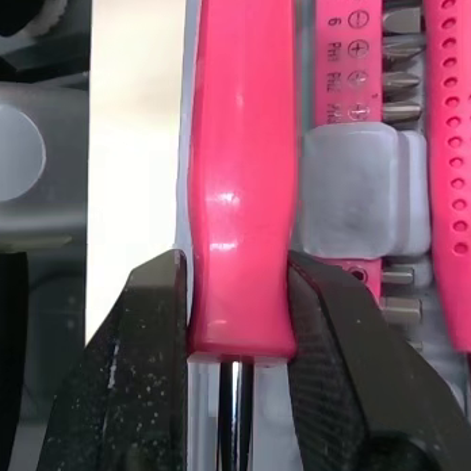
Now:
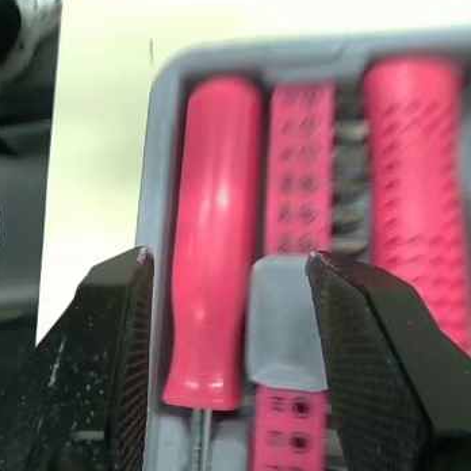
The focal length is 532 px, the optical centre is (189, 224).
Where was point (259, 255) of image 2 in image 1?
[308, 127]
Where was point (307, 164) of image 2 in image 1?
[357, 29]
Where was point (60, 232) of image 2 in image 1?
[104, 131]
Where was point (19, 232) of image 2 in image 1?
[64, 157]
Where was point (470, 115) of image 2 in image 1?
out of view
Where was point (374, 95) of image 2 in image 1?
out of view
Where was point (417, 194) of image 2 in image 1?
out of view
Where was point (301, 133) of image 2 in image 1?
out of view
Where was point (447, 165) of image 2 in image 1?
out of view
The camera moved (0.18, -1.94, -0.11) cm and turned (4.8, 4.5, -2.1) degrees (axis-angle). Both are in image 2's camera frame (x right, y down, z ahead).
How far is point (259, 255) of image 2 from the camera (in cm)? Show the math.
Same point in image 1: (308, 127)
Lens distortion: small
With the camera's turn undone = (308, 127) rotated by (-4.8, -4.5, 2.1) degrees = (266, 177)
Shift in y = 177 − 255 = -78 px
Pixels from centre = 177 − 224 = -47 px
Depth = (focal length × move down − pixels from centre × move ahead) ÷ shift = (532 × (-1.94) − (-47) × (-0.11)) ÷ (-78) = (-1032.08 − 5.17) ÷ (-78) = -1037.25 ÷ (-78) = 13.3 cm
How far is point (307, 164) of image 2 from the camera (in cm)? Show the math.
Same point in image 1: (357, 29)
Lens distortion: small
With the camera's turn undone = (357, 29) rotated by (-4.8, -4.5, 2.1) degrees = (314, 87)
Shift in y = 87 − 164 = -77 px
Pixels from centre = 87 − 224 = -137 px
Depth = (focal length × move down − pixels from centre × move ahead) ÷ shift = (532 × (-1.94) − (-137) × (-0.11)) ÷ (-77) = (-1032.08 − 15.07) ÷ (-77) = -1047.15 ÷ (-77) = 13.6 cm
